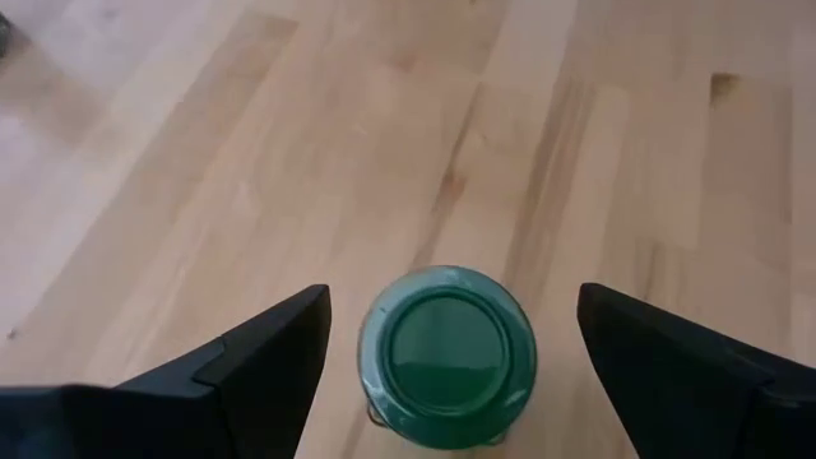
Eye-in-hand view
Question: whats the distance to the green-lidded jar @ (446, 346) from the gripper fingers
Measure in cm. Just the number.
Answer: 1.3

